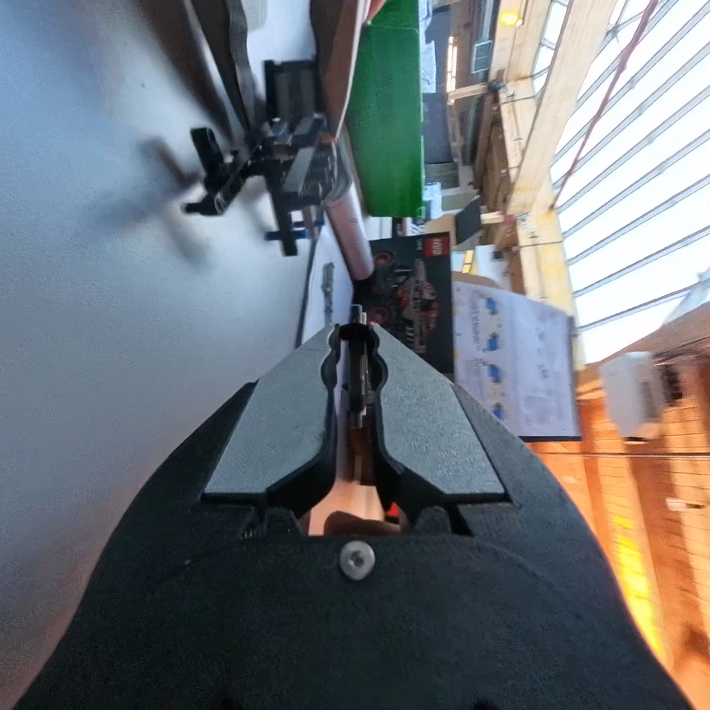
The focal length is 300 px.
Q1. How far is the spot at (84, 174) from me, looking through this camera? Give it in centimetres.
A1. 9.6

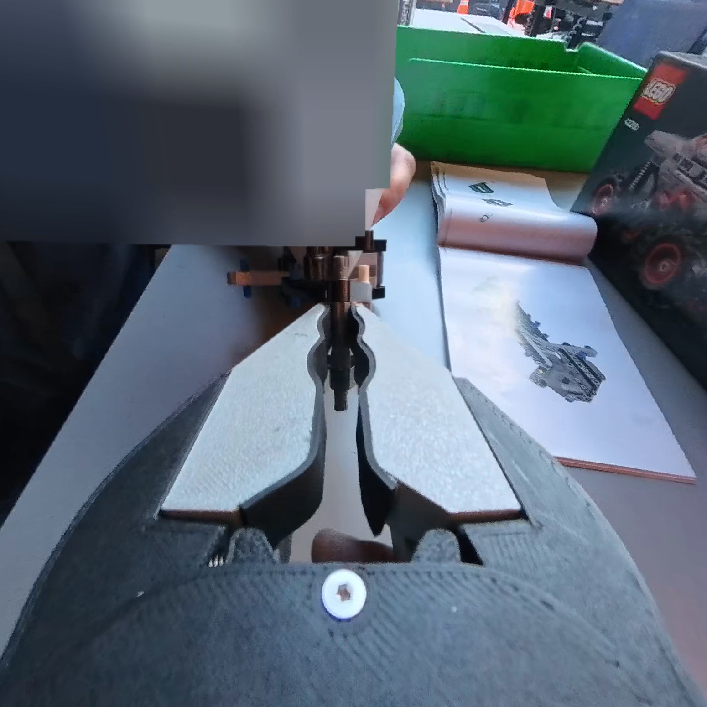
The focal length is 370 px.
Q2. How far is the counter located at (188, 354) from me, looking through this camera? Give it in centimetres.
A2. 22.5

